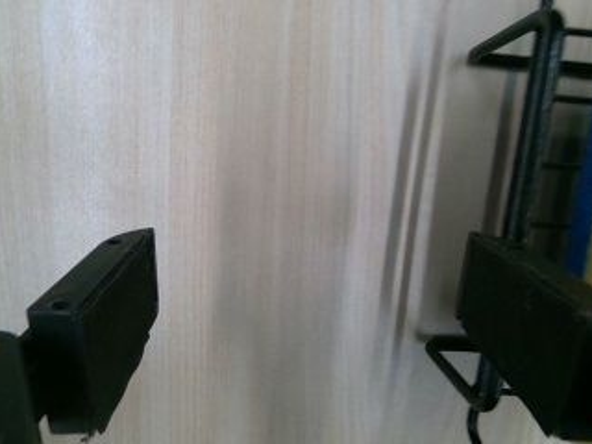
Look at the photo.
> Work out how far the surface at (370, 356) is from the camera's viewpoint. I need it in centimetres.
About 16.0 centimeters.
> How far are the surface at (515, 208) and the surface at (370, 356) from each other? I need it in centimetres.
About 7.9 centimeters.
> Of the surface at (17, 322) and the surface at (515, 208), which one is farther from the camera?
The surface at (17, 322).
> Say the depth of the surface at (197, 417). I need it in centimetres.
About 15.6 centimeters.
